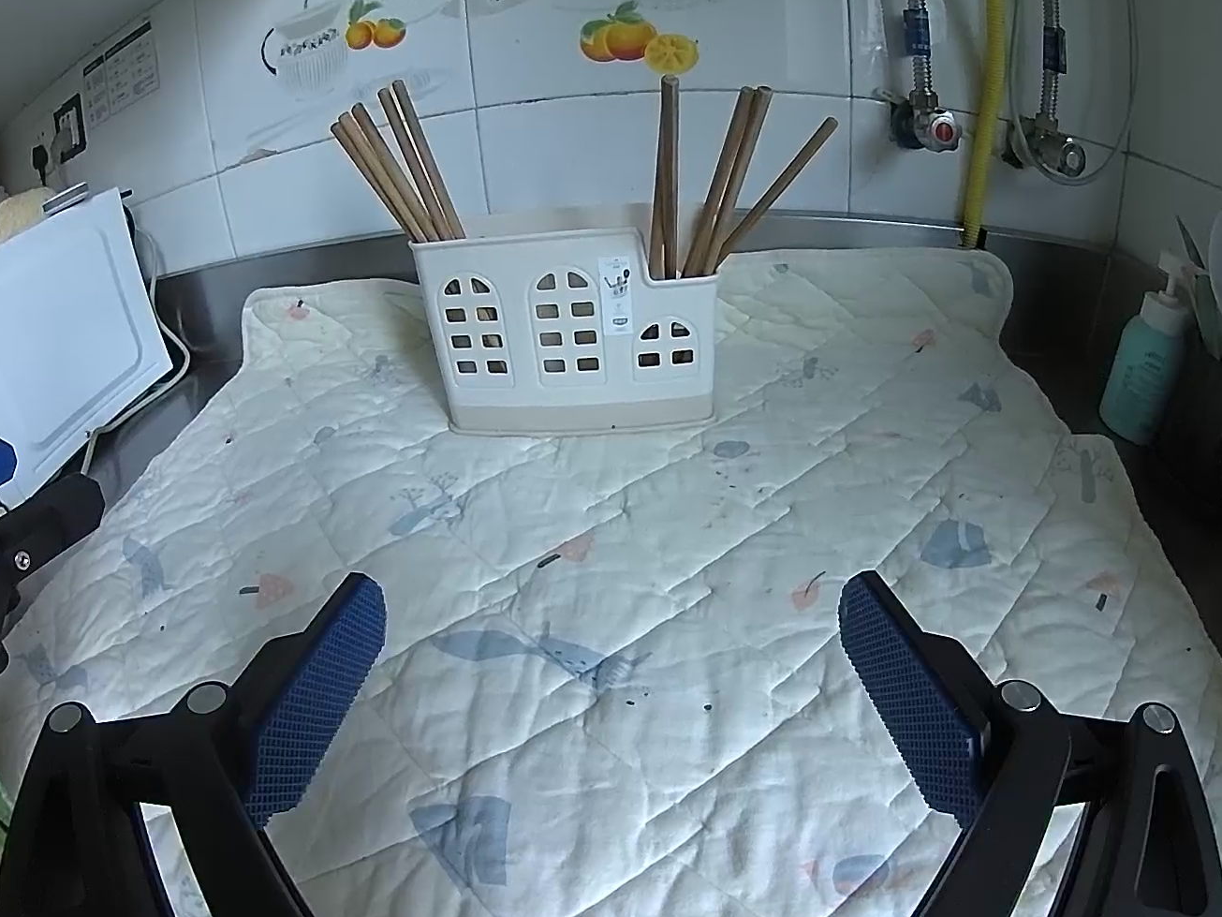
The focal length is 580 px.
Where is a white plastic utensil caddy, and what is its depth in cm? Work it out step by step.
Position in the image: (554, 332)
Opposite edges: (432, 333), (714, 309)
Apparent size = √((714 − 432)² + (333 − 309)²) = 283 px
Actual size ≈ 18.7 cm
Depth = focal length × actual size ÷ apparent size = 580 × 18.7 ÷ 283 = 38.3 cm
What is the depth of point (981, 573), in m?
0.25
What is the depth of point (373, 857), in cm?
16.0
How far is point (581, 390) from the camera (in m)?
0.38
